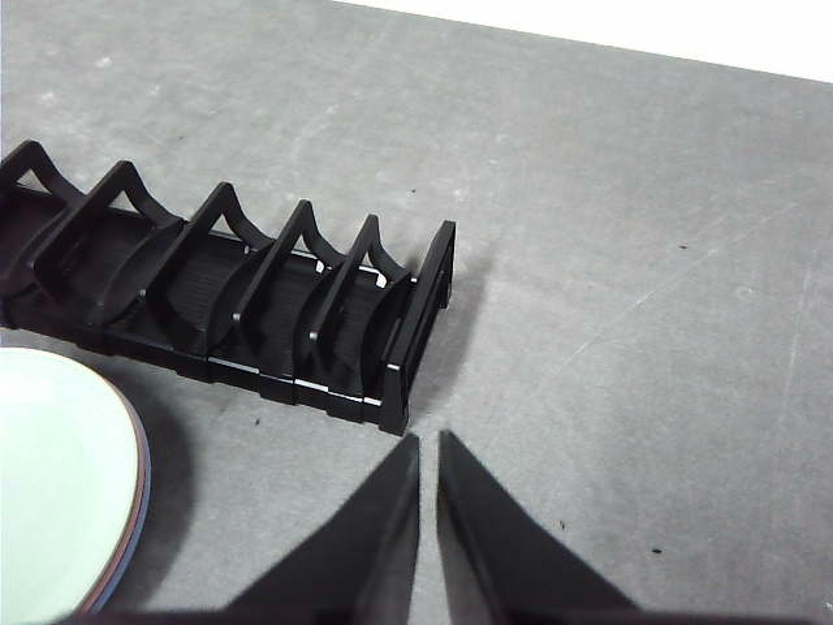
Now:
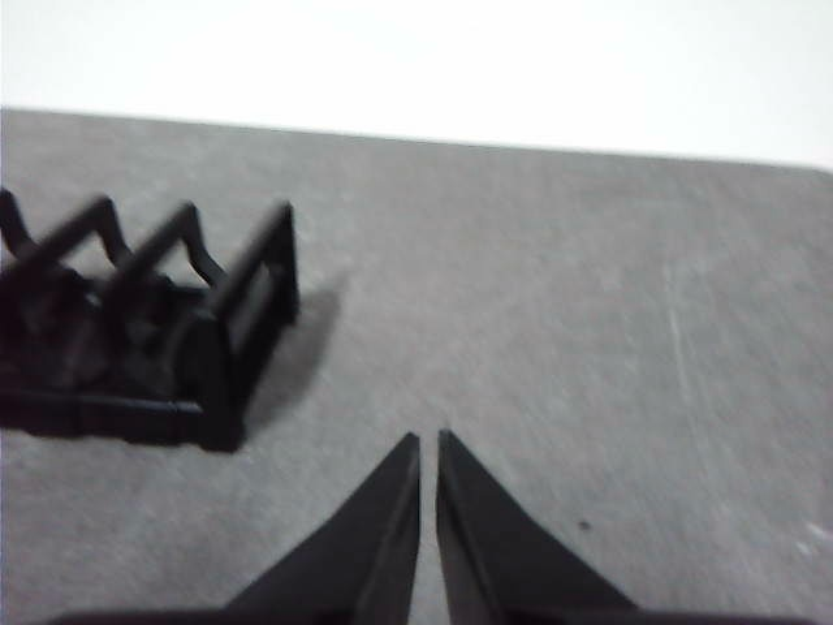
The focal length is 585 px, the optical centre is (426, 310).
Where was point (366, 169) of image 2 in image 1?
[522, 94]
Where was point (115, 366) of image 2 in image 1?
[324, 374]
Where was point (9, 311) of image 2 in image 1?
[252, 328]
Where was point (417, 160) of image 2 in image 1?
[576, 81]
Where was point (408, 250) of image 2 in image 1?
[552, 222]
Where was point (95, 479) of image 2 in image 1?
[308, 443]
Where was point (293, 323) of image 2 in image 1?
[446, 307]
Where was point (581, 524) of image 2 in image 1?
[655, 550]
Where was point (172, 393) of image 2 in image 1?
[362, 394]
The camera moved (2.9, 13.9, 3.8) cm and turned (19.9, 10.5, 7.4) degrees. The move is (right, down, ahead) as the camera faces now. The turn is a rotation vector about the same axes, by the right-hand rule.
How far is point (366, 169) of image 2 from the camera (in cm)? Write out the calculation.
Match in image 1: (522, 94)
Lens distortion: small
With the camera's turn undone = (522, 94) rotated by (-19.9, -10.5, -7.4) degrees = (397, 304)
Parallax in y = 304 - 169 = 135 px
Pixels from centre = 304 - 310 = -6 px
Depth = (focal length × move down - pixels from centre × move ahead) / parallax = (585 × 13.9 - (-6) × 3.8) / 135 = (8131.5 - (-22.8)) / 135 = 8154.3 / 135 = 60.4 cm
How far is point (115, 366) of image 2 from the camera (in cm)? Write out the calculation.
Match in image 1: (324, 374)
Lens distortion: small
With the camera's turn undone = (324, 374) rotated by (-19.9, -10.5, -7.4) degrees = (214, 631)
Parallax in y = 631 - 366 = 265 px
Pixels from centre = 631 - 310 = 321 px
Depth = (focal length × move down - pixels from centre × move ahead) / parallax = (585 × 13.9 - 321 × 3.8) / 265 = (8131.5 - 1219.8) / 265 = 6911.7 / 265 = 26.1 cm
